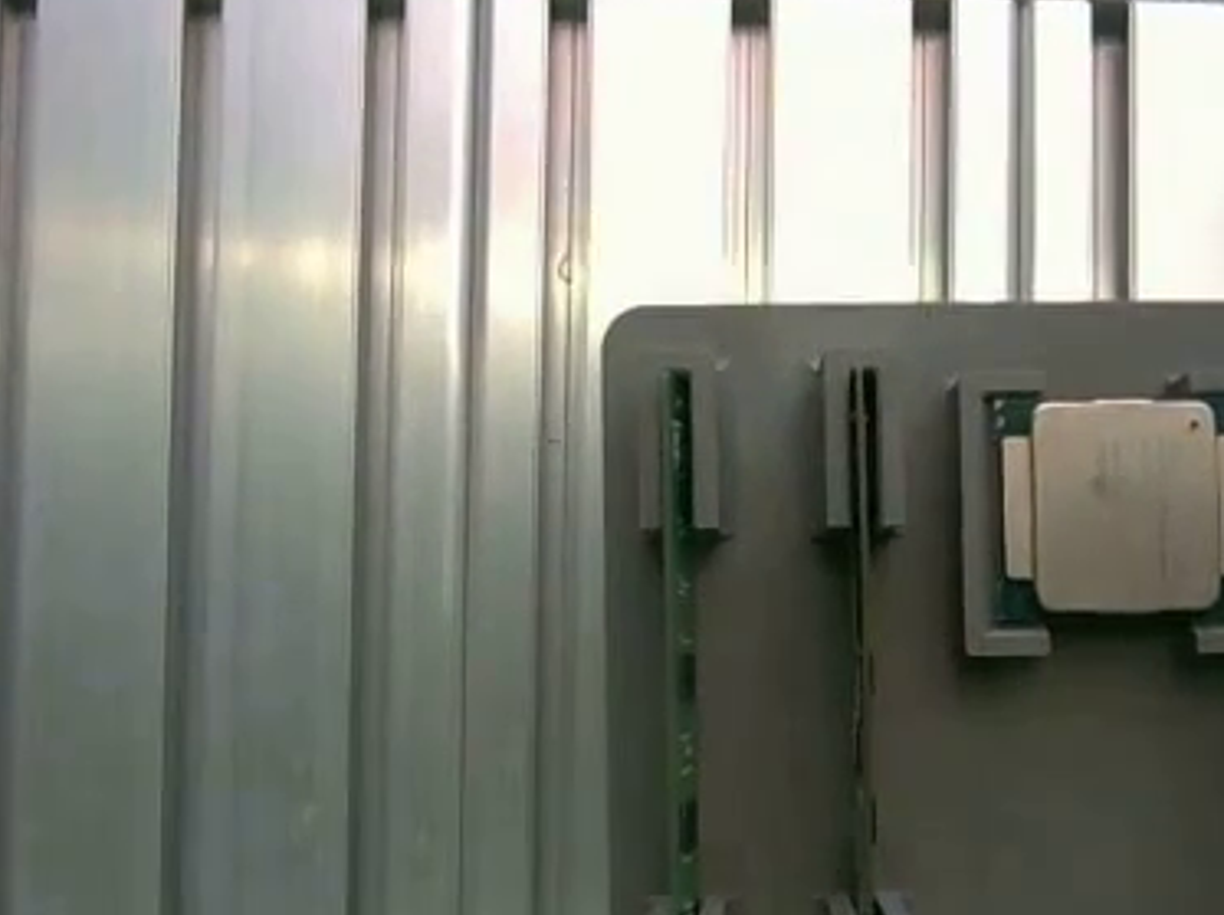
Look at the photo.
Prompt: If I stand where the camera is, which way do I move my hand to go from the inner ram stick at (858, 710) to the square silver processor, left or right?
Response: right

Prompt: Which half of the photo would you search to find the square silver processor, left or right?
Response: right

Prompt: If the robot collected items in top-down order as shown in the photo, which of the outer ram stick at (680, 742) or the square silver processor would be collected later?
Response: the outer ram stick

